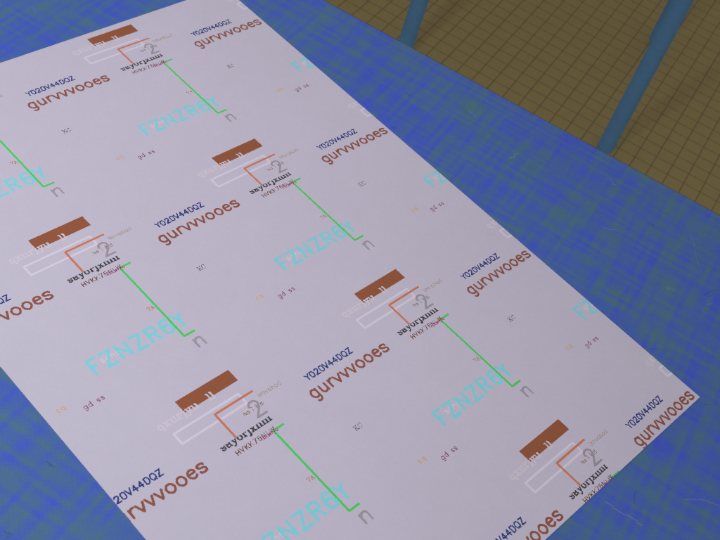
Question: The spot at pixel (41, 380) — depth? No need to be exact.
Answer: 0.38 m

Question: Estimate the camera's range to the spot at pixel (531, 526). No need to be exact.
Answer: 0.38 m

Question: What depth would a depth sensor at the camera report for the spot at pixel (152, 166)? No need to be exact.
Answer: 0.46 m

Question: Tell me the distance from the viewpoint to the spot at pixel (197, 119). No need to be exact.
Answer: 0.48 m

